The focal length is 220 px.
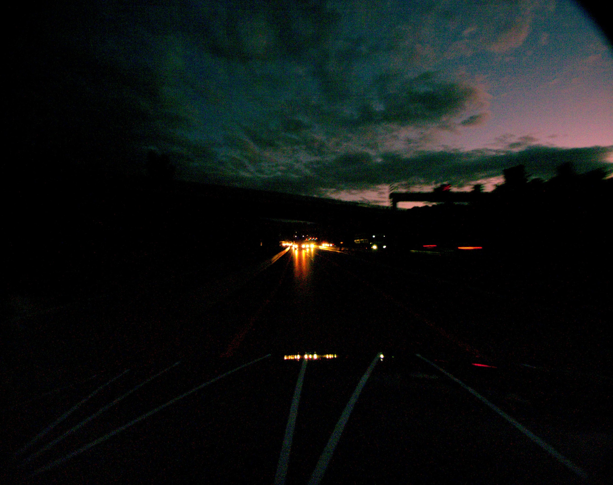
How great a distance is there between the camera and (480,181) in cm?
2332

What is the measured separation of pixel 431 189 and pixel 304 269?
18.5 metres

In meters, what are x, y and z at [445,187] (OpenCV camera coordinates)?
(14.88, -6.22, 23.29)

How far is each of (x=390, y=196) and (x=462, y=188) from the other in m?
7.80

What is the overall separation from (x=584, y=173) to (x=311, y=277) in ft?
144

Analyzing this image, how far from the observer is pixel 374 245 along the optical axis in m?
43.8

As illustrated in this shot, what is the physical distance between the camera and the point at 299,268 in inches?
531

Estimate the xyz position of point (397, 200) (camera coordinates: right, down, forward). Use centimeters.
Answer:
(984, -481, 2351)

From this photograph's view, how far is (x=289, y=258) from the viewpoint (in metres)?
22.0

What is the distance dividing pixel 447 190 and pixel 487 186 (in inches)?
182

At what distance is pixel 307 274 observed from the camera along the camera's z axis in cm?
1125

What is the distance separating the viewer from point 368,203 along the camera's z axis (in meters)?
37.5

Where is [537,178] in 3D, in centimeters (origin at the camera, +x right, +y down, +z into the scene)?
(4905, -1415, 4586)

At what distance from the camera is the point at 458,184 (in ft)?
75.2

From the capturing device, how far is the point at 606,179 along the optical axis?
2834 centimetres
